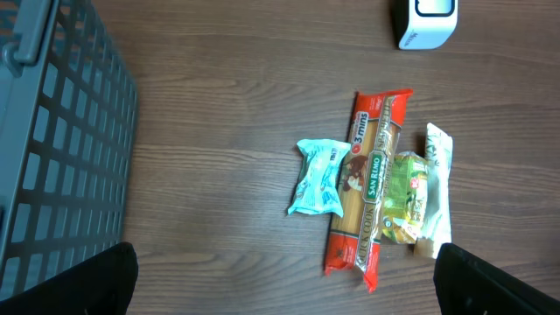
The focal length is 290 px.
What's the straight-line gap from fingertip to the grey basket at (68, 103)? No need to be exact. Estimated at 10 inches.
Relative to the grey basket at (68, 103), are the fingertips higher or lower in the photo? In the photo, the fingertips appear lower than the grey basket at (68, 103).
